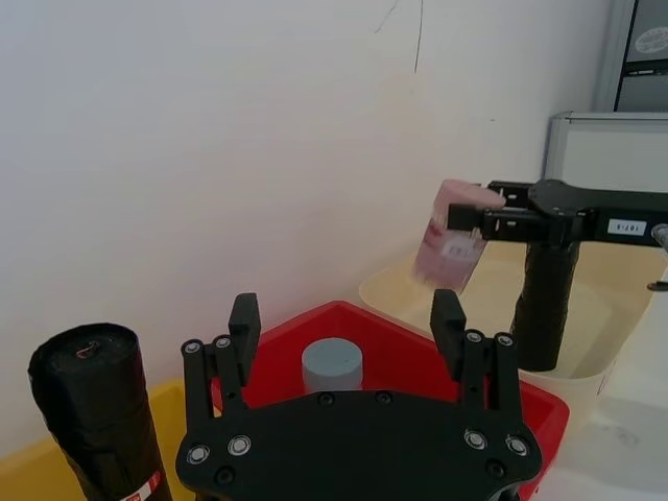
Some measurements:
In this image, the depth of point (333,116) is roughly 42.3 centimetres.
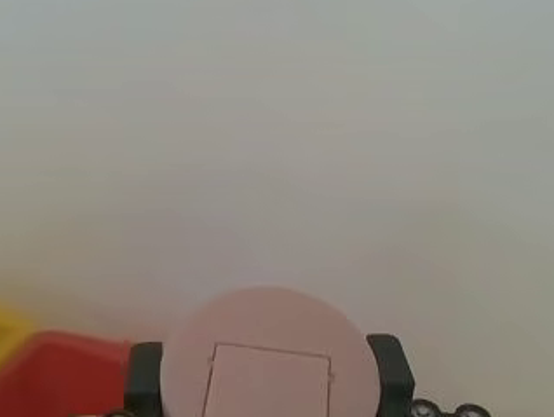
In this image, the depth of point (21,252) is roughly 41.4 centimetres.
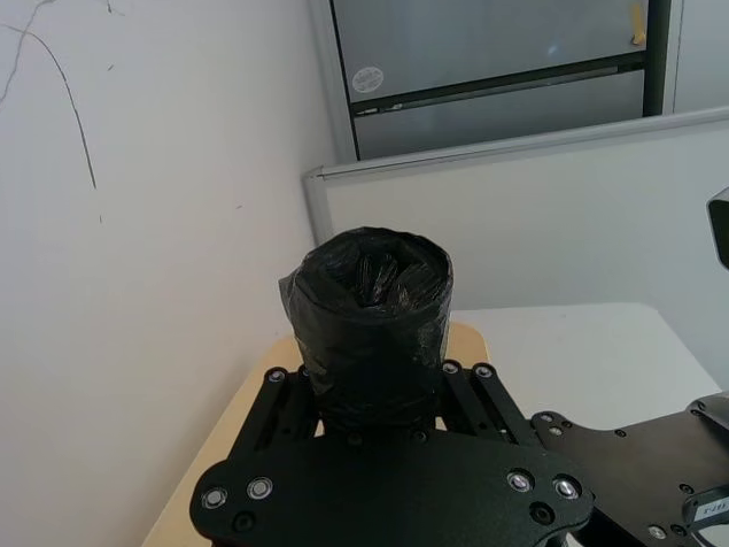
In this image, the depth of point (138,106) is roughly 37.5 centimetres.
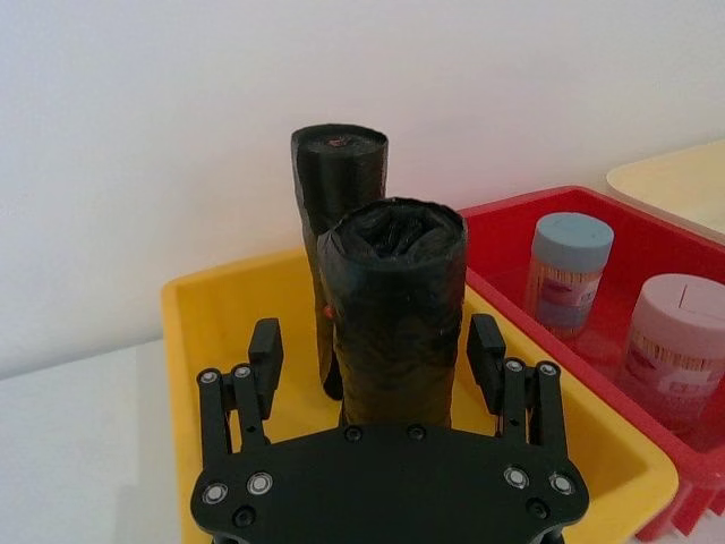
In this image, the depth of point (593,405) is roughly 19.5 centimetres.
